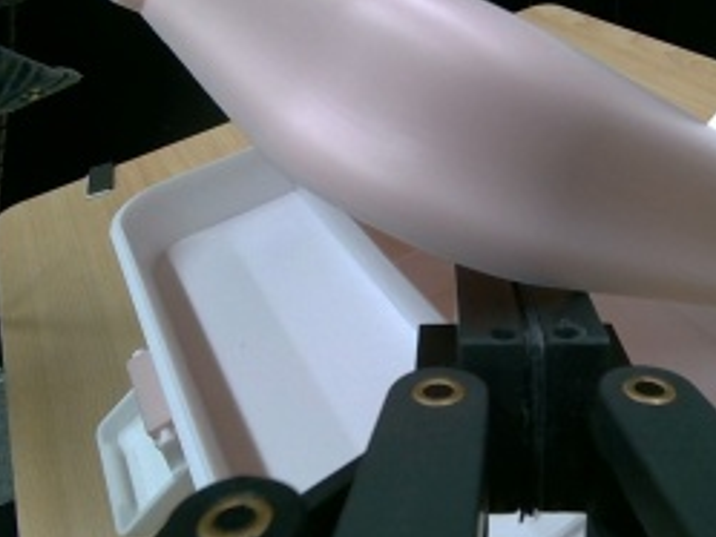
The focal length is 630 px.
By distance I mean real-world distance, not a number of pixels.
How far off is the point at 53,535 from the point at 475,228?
1.037ft

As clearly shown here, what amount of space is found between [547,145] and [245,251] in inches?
8.37

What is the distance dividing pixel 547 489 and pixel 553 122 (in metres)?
0.047

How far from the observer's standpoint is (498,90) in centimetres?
6.9

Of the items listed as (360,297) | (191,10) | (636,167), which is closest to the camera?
(636,167)

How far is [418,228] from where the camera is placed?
3.05 inches

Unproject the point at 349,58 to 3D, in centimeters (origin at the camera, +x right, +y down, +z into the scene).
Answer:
(-0.1, -2.6, 7.6)

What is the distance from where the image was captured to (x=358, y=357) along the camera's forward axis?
0.708ft

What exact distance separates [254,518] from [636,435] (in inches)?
1.46

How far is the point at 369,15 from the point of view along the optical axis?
0.073m

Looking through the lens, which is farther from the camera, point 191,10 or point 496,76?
point 191,10

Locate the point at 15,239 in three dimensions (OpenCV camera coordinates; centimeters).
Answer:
(-26.1, -2.3, 52.8)

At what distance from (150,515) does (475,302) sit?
0.475ft

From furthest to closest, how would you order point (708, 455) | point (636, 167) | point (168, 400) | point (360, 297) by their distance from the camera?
point (360, 297) → point (168, 400) → point (636, 167) → point (708, 455)

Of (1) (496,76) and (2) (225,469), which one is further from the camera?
(2) (225,469)

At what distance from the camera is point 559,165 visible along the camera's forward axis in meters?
0.073

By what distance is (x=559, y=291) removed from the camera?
0.281 ft

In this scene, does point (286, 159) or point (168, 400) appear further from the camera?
point (168, 400)

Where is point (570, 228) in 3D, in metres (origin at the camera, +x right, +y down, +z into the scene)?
(0.027, -0.005, 0.077)

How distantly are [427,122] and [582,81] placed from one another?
19 mm

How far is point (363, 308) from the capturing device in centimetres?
23.2

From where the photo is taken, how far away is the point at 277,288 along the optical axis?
0.252 m

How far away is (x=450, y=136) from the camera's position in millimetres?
72
